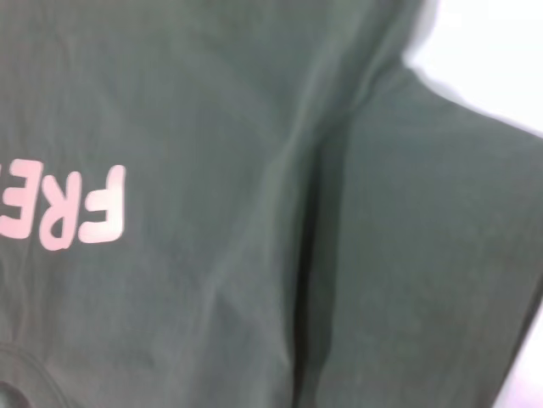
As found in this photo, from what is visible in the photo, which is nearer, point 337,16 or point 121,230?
point 337,16

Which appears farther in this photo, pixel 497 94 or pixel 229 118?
pixel 229 118

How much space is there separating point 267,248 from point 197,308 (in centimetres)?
5.5

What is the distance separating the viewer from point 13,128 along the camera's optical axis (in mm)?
369

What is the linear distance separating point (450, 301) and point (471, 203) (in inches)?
1.66

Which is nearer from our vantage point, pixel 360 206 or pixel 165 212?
pixel 360 206

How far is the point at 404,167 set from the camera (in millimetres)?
235

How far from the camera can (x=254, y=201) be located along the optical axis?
10.45 inches

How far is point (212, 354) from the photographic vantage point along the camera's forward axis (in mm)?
261

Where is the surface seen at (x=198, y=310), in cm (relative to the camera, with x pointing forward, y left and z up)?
(27.1, 4.1, -5.5)

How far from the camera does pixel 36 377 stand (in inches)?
12.53

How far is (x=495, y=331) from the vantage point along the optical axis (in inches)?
8.19

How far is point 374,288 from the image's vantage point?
233mm

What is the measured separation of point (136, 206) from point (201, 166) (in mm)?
50

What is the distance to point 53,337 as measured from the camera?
318 millimetres

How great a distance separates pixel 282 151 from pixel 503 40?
0.364 feet

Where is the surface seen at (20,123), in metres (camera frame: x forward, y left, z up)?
(0.366, 0.180, 0.058)

